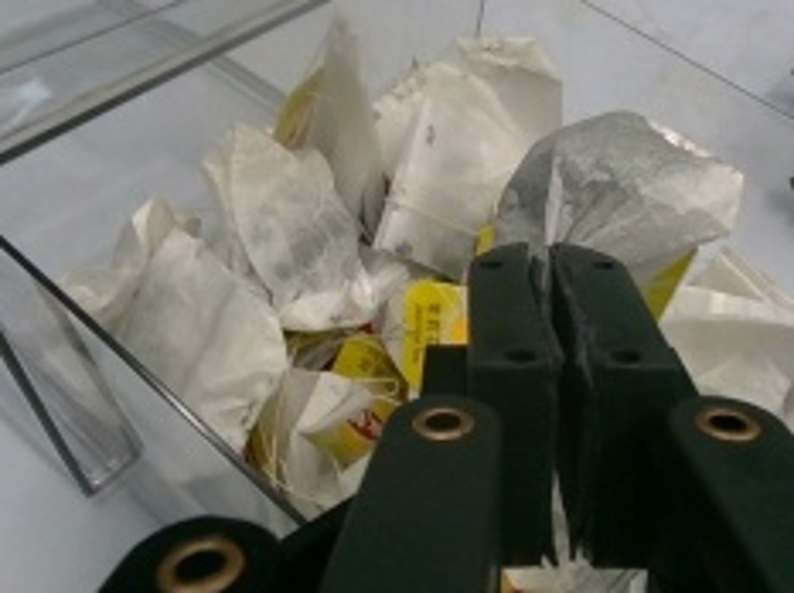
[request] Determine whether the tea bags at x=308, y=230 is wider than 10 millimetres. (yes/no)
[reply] Yes
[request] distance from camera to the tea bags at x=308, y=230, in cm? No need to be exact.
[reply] Approx. 18 centimetres
